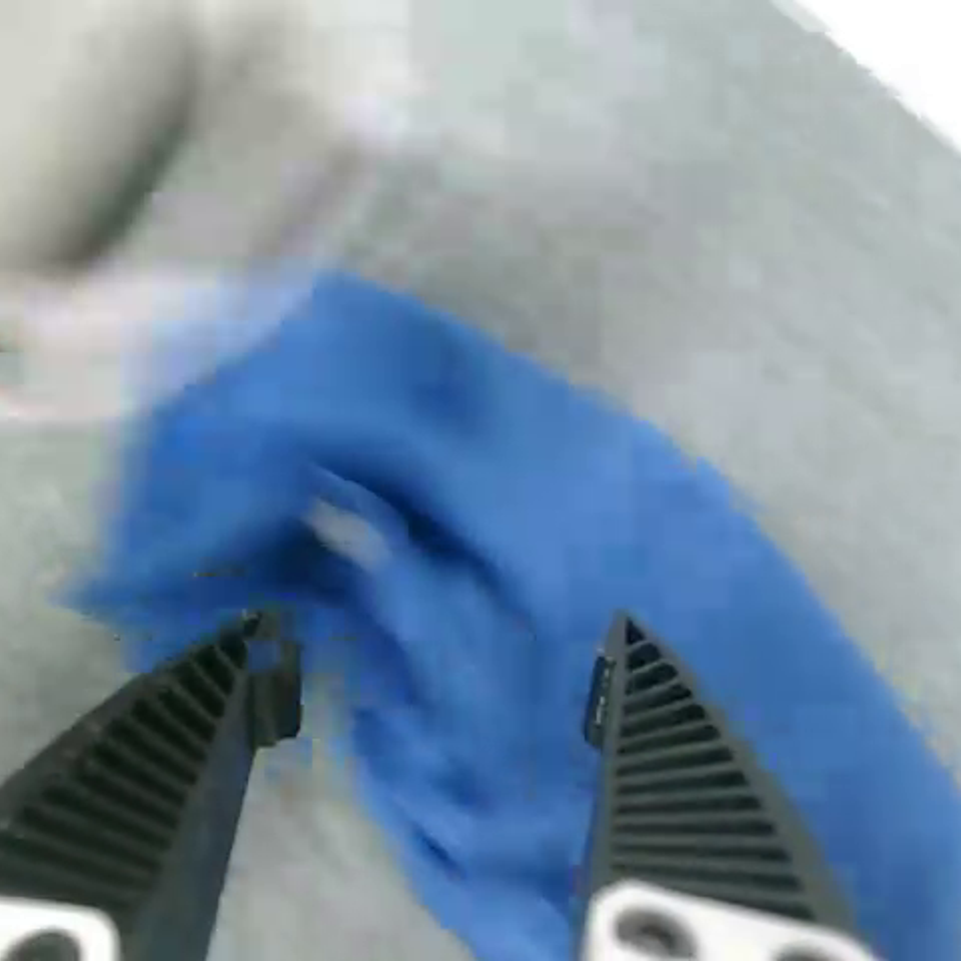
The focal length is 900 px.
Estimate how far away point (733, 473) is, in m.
0.264
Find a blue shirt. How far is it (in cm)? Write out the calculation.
Location: (505, 543)
Endpoints: (406, 873), (730, 489)
Size in pixels = sqrt((730 - 406)^2 + (873 - 489)^2) = 502 px
Real size: about 14.0 cm
Depth = focal length * real size / size in pixels = 900 * 14.0 / 502 = 25.1 cm
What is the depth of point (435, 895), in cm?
23.4
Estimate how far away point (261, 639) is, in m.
0.124
